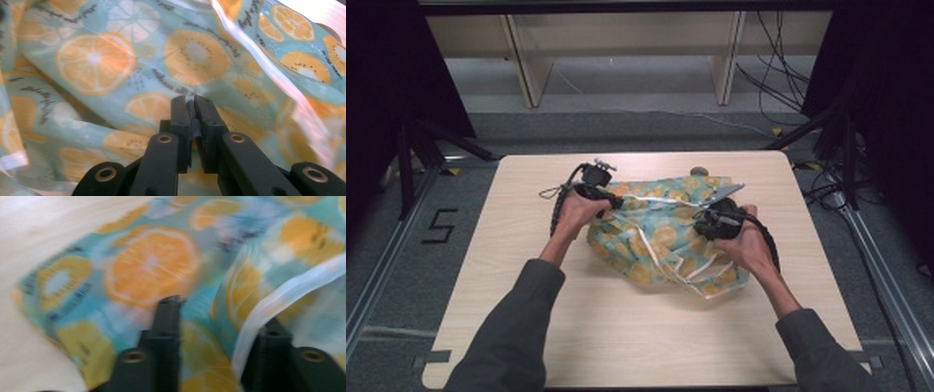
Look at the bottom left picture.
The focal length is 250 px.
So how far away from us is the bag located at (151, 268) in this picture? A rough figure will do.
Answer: 14 cm
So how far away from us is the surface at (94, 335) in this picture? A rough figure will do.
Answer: 13 cm
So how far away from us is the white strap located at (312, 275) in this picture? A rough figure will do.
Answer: 8 cm
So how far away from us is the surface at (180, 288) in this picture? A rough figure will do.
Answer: 12 cm
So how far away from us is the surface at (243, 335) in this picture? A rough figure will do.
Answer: 9 cm
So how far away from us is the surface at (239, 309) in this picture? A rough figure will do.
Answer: 9 cm
